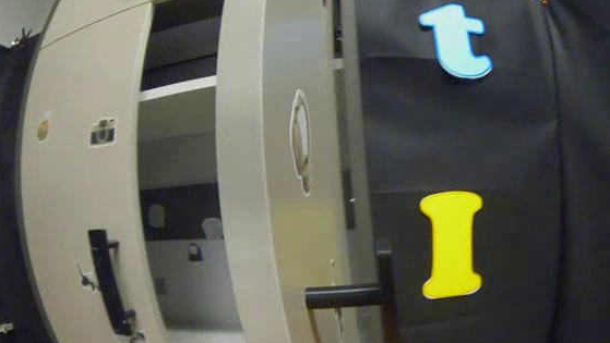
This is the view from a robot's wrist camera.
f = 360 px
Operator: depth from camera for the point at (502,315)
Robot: 72.9 cm
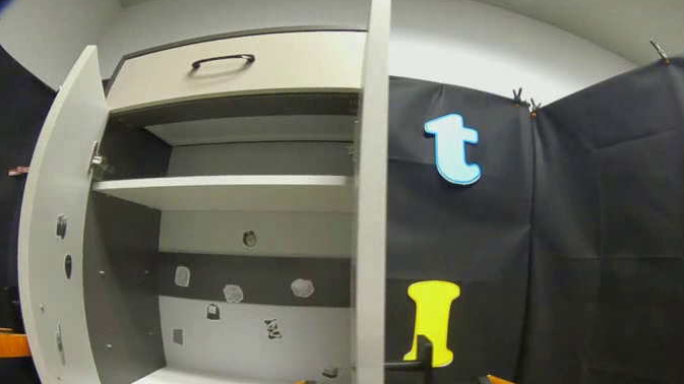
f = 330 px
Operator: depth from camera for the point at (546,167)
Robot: 97.7 cm
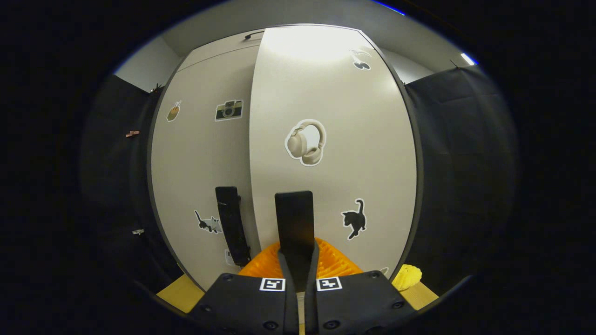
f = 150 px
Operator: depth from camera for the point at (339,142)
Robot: 16.8 cm
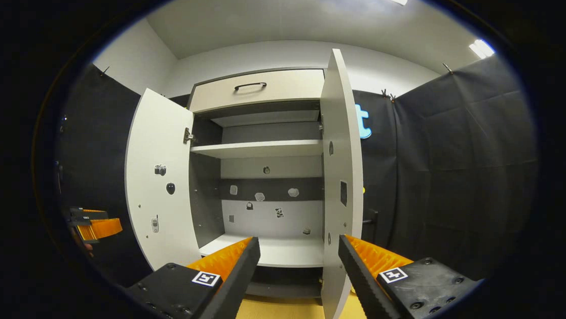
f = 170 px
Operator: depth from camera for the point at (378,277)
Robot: 5.5 cm
